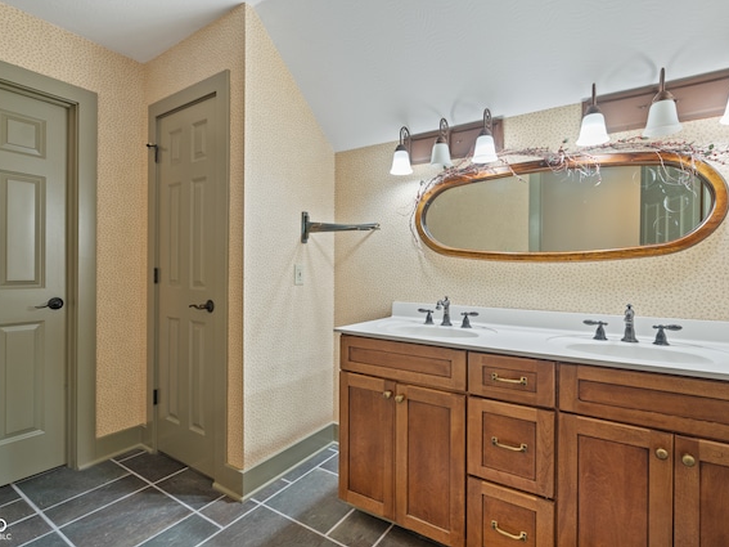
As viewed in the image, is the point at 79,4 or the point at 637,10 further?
the point at 79,4

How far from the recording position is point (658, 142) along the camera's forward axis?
5.15 feet

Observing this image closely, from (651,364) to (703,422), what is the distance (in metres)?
0.20

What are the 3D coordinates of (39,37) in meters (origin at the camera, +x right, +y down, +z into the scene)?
(-1.72, -1.25, 2.02)

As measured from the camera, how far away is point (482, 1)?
155 centimetres

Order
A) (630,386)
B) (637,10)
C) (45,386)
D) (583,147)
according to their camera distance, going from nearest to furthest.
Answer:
(630,386) → (637,10) → (583,147) → (45,386)

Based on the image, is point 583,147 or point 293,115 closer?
point 583,147

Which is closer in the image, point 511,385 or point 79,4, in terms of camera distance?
point 511,385

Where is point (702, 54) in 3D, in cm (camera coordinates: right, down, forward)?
(132, -86, 142)

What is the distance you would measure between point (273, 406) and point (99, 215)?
1.52 meters

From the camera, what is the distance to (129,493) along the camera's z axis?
1917 millimetres

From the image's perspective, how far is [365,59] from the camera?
6.35 ft

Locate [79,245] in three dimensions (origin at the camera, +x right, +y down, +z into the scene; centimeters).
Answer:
(-161, -16, 215)

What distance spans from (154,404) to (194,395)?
1.38 ft

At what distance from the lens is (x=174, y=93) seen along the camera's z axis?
2.24 metres

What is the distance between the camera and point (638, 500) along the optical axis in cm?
113

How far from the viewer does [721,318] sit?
1.46 metres

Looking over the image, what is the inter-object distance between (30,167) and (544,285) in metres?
2.75

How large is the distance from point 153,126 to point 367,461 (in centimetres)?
233

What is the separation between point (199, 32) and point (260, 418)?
2.14 meters

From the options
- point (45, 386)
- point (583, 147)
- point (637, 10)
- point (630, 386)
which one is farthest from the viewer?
point (45, 386)

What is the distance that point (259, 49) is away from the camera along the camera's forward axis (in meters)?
1.95

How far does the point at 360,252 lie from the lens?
243 centimetres
